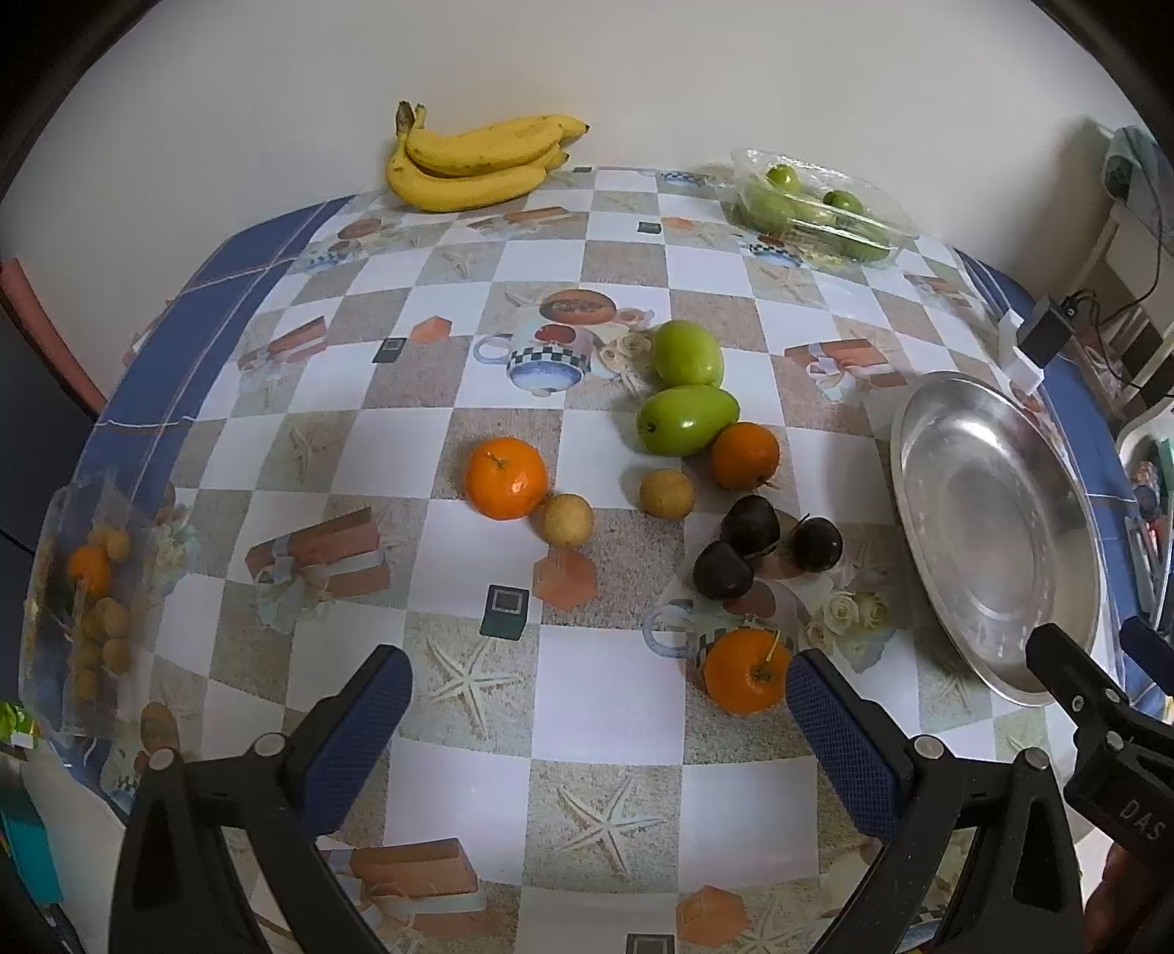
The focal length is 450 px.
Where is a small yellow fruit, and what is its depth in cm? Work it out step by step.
Position in the image: (666, 492)
Edge pixels: (640, 493), (694, 493)
Span in the image = 694 - 640 = 54 px
Physical span ≈ 2.6 cm
Distance = focal length × physical span / span in the image = 450 × 2.6 / 54 = 21.7 cm
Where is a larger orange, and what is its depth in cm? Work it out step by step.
Position in the image: (507, 472)
Edge pixels: (465, 478), (547, 478)
Span in the image = 547 - 465 = 82 px
Physical span ≈ 3.8 cm
Distance = focal length × physical span / span in the image = 450 × 3.8 / 82 = 20.9 cm
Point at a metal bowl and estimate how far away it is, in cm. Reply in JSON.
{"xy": [980, 564], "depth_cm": 21.4}
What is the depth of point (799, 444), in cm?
24.8
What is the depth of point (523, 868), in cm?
15.2
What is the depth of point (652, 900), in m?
0.144
